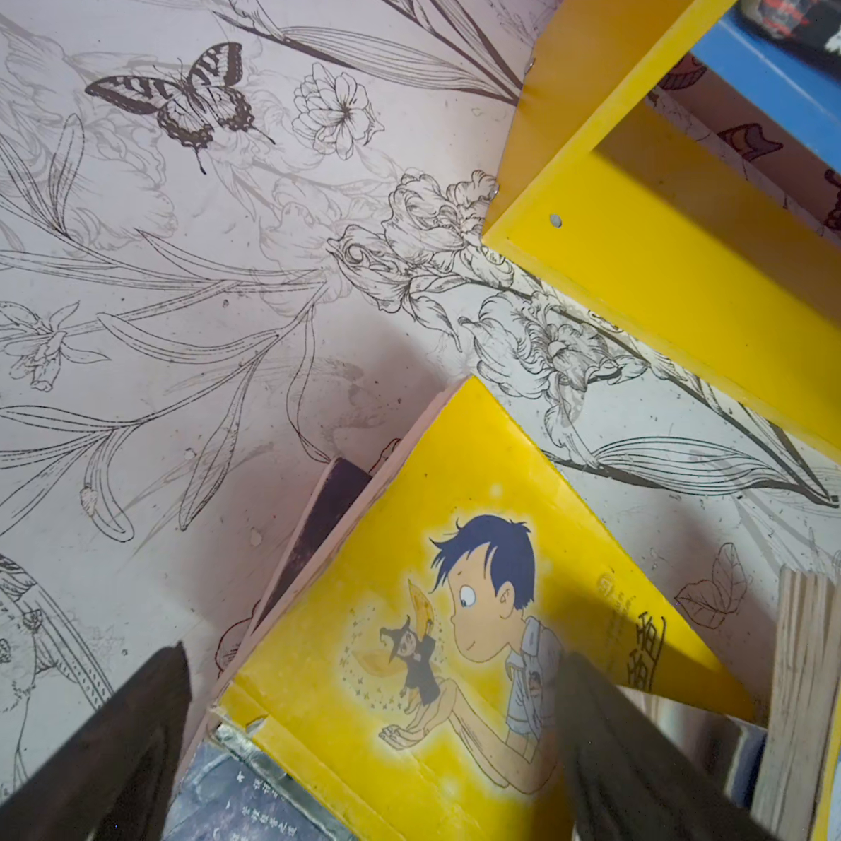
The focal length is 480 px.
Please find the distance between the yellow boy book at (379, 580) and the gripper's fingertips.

approx 77 millimeters

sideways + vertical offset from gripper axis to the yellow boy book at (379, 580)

right 5 millimeters, down 41 millimeters

